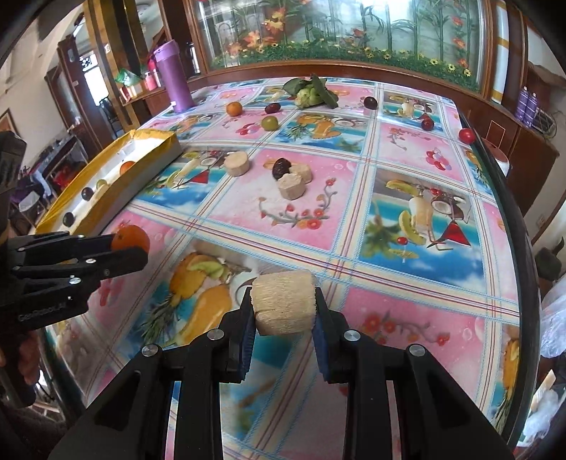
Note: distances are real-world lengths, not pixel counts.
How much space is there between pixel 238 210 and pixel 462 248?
216 mm

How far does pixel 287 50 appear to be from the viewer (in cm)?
98.1

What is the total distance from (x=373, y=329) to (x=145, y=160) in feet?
1.059

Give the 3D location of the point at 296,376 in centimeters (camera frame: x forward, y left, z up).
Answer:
(11.1, -0.8, -8.8)

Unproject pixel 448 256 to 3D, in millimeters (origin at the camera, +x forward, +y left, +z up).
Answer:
(147, -141, -21)

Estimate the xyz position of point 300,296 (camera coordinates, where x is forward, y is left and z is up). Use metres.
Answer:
(0.092, -0.008, -0.029)

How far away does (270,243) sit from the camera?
179 mm

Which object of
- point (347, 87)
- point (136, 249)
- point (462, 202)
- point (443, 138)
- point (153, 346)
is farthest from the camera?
point (347, 87)

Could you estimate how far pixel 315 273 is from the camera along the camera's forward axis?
6.16 inches

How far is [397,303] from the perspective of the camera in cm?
13.2

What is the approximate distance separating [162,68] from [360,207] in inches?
23.70

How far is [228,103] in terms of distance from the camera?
18.36 inches

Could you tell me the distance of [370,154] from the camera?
0.811 feet

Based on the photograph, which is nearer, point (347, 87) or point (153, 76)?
point (347, 87)

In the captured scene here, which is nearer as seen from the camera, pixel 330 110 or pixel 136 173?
pixel 136 173

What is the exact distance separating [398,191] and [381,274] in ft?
0.327

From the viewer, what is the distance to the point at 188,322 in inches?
5.54

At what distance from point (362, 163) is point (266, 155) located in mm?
118

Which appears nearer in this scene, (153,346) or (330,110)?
(153,346)

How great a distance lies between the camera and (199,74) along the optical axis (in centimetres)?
125.3

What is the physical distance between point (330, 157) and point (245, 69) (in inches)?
50.91

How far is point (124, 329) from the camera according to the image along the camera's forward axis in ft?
0.447

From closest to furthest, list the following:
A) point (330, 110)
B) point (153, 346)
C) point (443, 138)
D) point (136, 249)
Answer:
point (153, 346), point (136, 249), point (443, 138), point (330, 110)
